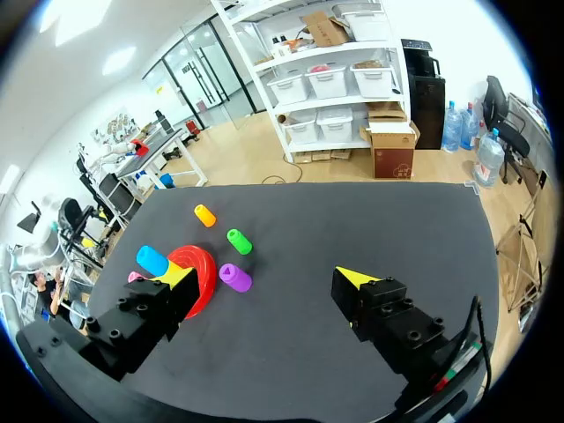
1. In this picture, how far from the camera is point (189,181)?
roughly 248.8 cm
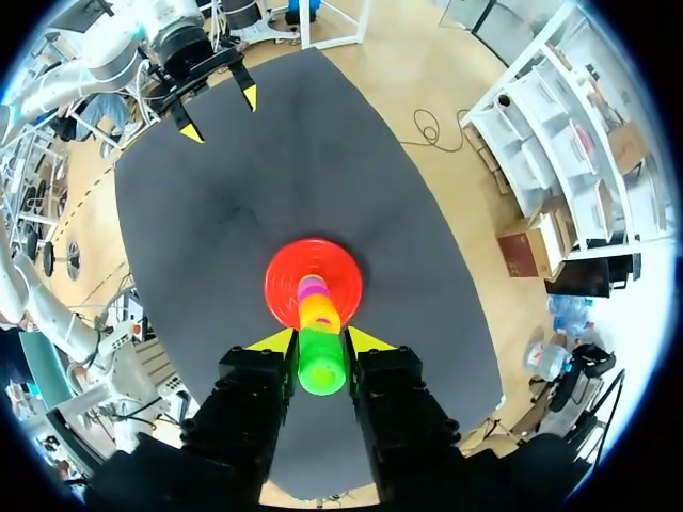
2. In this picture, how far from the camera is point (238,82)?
roughly 23.7 cm
